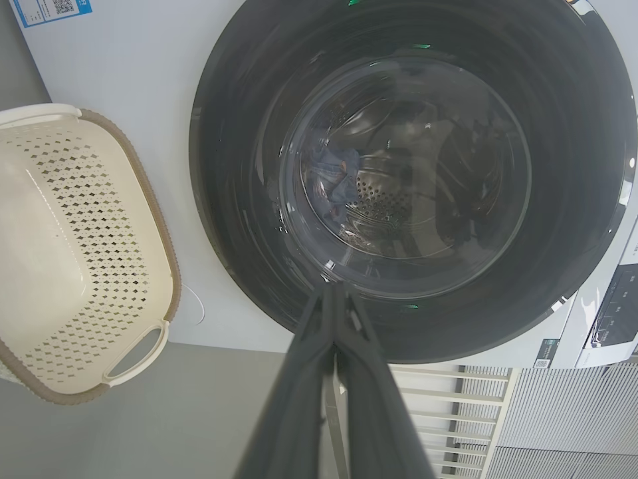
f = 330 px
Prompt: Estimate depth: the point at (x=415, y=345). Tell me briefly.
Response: The point at (x=415, y=345) sits about 431 mm away.

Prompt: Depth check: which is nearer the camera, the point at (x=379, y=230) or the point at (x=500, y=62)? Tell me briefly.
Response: The closer one is the point at (x=500, y=62).

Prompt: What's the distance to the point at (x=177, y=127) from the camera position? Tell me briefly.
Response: Looks like 402 mm.

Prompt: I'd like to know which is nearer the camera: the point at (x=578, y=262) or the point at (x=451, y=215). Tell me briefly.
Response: The point at (x=578, y=262) sits closer.

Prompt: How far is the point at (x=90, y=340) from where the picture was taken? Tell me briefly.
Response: 439 mm from the camera.

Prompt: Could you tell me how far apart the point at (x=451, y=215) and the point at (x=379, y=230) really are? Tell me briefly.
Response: About 95 mm apart.

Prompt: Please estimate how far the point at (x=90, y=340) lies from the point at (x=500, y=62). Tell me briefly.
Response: ~571 mm

